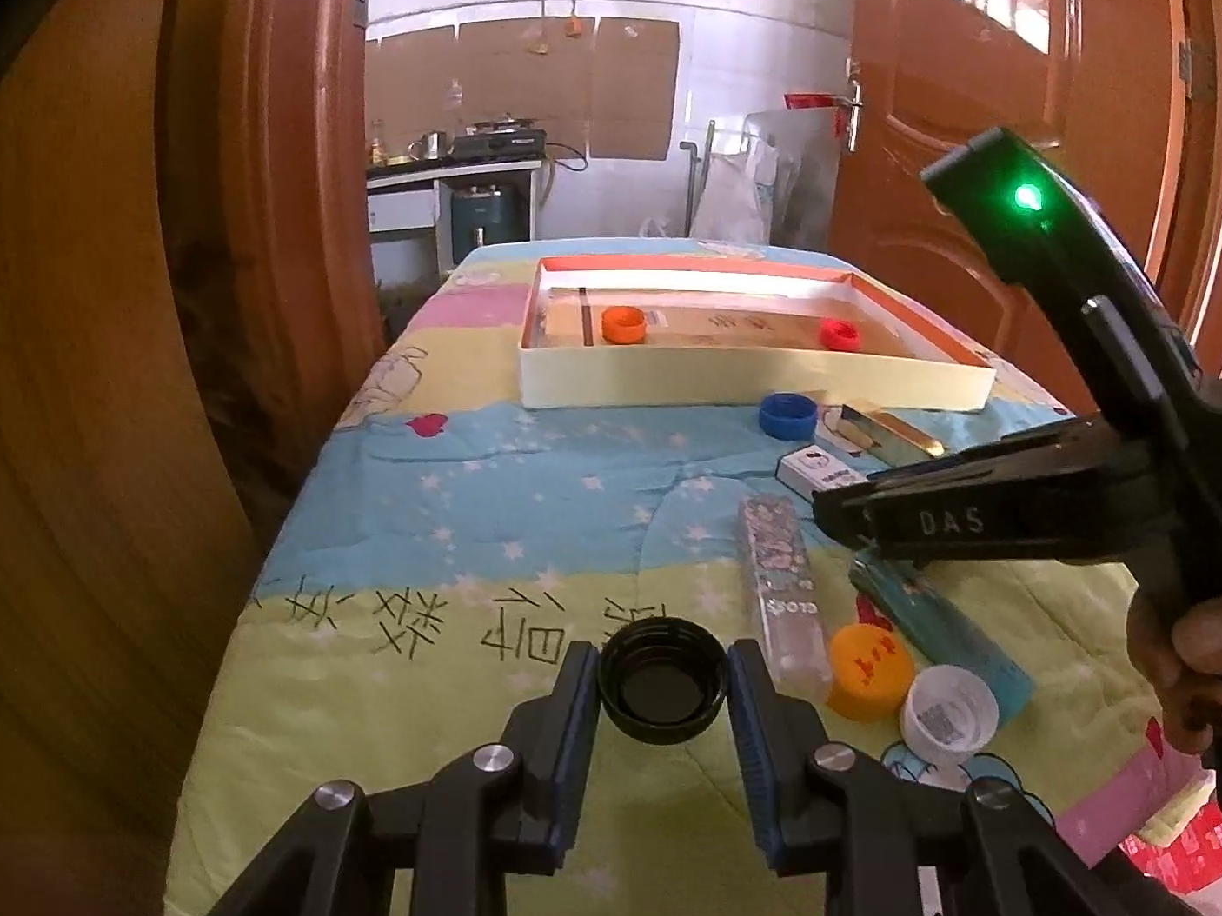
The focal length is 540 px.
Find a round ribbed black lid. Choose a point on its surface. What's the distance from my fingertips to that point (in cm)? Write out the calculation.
Where the fingertips would meet: pixel (665, 656), depth: about 13.1 cm
Round ribbed black lid: pixel (663, 679), depth: about 11.8 cm
Ahead = object depth - fingertip depth = 11.8 - 13.1 = -1.3 cm
Right of the fingertips: about 0.0 cm
Down from the fingertips: about 0.2 cm
Straight-line distance = sqrt(ahead^2 + right^2 + down^2) = sqrt((-1.3)^2 + 0.0^2 + 0.2^2) = 1.3 cm
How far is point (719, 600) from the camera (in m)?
0.178
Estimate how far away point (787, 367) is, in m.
0.276
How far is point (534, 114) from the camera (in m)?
1.641
